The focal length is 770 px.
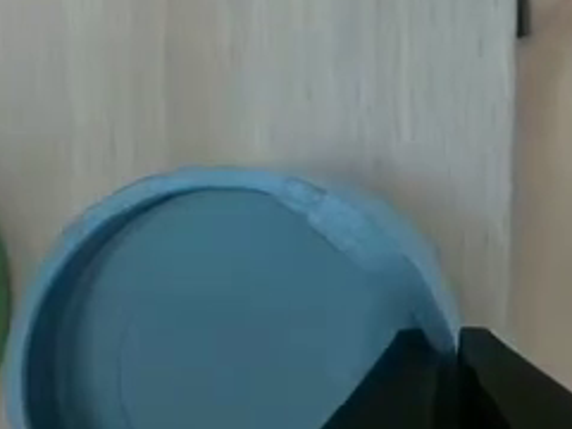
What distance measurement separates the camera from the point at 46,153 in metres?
0.160

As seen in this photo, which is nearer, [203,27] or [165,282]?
[165,282]

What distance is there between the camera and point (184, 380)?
0.401 ft

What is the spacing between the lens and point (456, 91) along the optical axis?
135mm

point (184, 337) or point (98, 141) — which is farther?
point (98, 141)

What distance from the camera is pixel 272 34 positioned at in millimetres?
145

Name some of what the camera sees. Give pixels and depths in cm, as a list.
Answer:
- light wooden board (199,58): 15.0 cm
- pale blue-topped can (227,356): 12.0 cm

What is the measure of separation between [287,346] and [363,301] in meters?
0.014

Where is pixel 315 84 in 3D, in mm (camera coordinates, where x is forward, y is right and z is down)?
(143, 6, -24)

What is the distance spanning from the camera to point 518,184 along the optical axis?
0.579 ft

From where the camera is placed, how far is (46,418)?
12.6 cm

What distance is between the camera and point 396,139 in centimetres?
13.8

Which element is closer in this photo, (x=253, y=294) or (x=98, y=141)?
(x=253, y=294)

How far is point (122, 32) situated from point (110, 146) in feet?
0.073

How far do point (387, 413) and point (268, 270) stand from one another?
45 millimetres

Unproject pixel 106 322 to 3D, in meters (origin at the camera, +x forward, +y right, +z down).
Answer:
(0.125, -0.028, 0.017)

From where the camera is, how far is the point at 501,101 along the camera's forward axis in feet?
0.438

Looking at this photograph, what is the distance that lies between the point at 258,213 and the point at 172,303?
0.065 ft
